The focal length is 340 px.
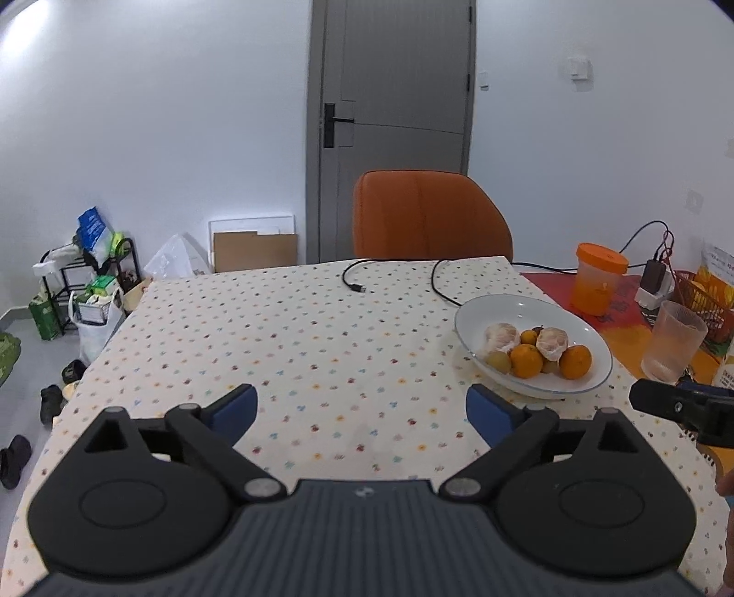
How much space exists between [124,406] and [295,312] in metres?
0.265

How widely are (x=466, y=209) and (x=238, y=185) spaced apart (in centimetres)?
126.6

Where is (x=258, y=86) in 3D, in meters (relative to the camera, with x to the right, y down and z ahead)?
(-0.537, -1.107, 1.397)

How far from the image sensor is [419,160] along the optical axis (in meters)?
1.735

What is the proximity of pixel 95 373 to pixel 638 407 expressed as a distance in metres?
0.530

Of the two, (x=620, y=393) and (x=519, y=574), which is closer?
(x=519, y=574)

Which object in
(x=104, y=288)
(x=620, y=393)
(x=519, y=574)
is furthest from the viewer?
(x=104, y=288)

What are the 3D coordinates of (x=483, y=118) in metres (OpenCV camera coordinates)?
(0.632, -1.007, 1.550)

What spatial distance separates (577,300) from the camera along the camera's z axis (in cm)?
53.6

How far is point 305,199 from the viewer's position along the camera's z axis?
1.720m

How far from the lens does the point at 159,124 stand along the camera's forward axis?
53.58 inches

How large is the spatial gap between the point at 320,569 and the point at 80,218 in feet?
6.442

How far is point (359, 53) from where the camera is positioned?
1400mm

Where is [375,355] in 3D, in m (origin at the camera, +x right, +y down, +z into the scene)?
(0.012, 0.057, 0.398)

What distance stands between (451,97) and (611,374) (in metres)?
1.748

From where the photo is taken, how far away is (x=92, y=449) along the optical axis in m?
0.063

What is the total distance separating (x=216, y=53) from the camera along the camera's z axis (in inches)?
49.47

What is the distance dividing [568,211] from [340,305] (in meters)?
1.054

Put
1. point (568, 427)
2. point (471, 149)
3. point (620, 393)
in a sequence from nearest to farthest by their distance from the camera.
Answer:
1. point (568, 427)
2. point (620, 393)
3. point (471, 149)

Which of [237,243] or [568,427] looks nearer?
[568,427]

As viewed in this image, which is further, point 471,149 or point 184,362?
point 471,149

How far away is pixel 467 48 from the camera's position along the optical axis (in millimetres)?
1447

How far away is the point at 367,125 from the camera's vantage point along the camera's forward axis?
1596mm
